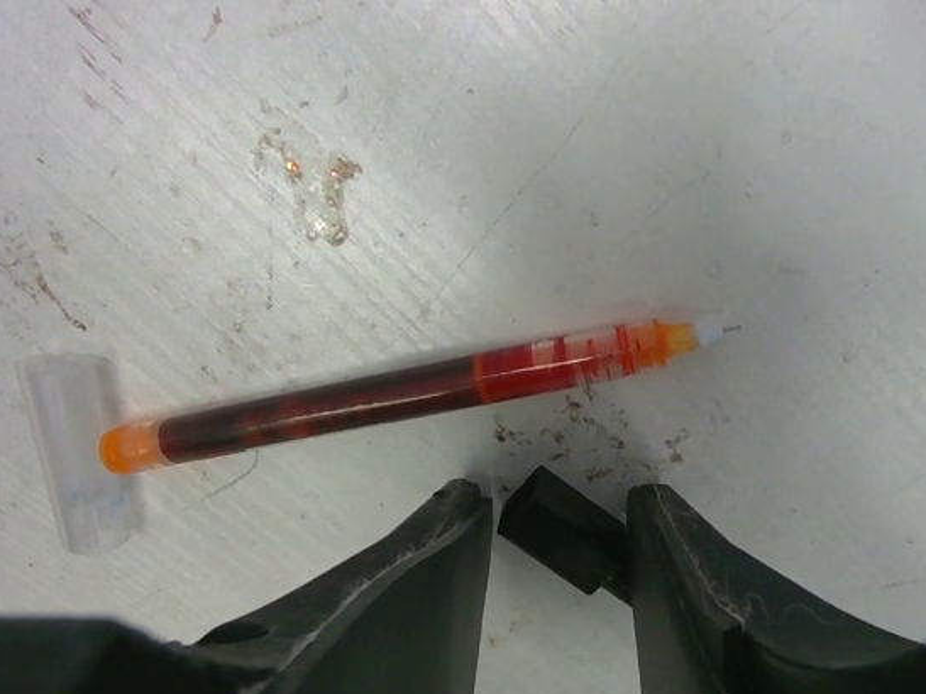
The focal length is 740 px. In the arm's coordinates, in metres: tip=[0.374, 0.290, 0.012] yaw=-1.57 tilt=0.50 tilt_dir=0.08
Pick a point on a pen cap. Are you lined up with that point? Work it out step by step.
Pen cap: pixel (71, 393)
Where the gripper would land: (557, 495)
Offset right in the image ≈ -0.091 m
Offset up in the image ≈ 0.023 m
Image right, in the arm's axes = (cos(yaw), sin(yaw)) = (cos(-1.57), sin(-1.57)) = (0.001, -1.000)
Image up, in the arm's axes = (-sin(yaw), cos(yaw)) = (1.000, 0.001)
Move = offset right × image right + offset up × image up = -0.091 × (0.001, -1.000) + 0.023 × (1.000, 0.001) = (0.023, 0.091) m
Target = tip + move = (0.374, 0.290) + (0.023, 0.091) = (0.397, 0.381) m
Length of the move = √(0.023² + 0.091²) = 0.094 m
Lined up (within 0.02 m)? 0.094 ≥ 0.02, so no
